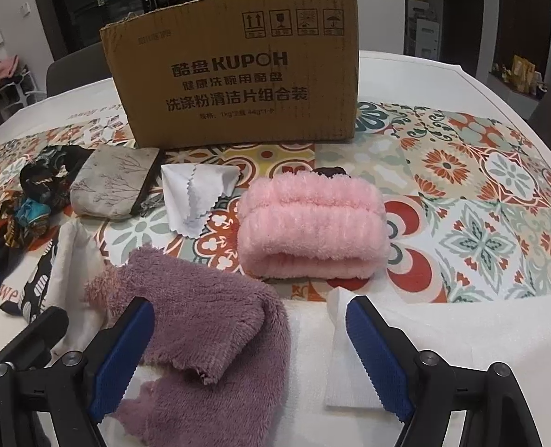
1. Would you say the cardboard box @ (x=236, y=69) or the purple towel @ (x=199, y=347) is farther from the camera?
the cardboard box
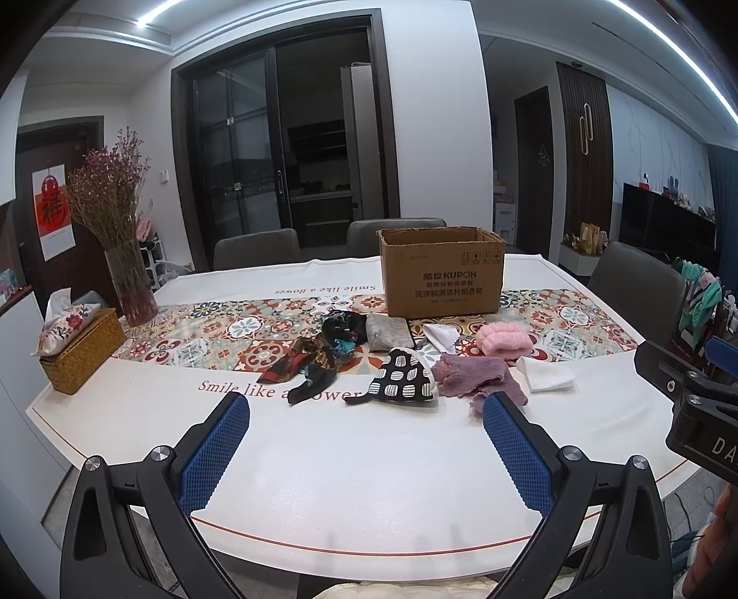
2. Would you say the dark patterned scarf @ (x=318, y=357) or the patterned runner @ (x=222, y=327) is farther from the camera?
the patterned runner
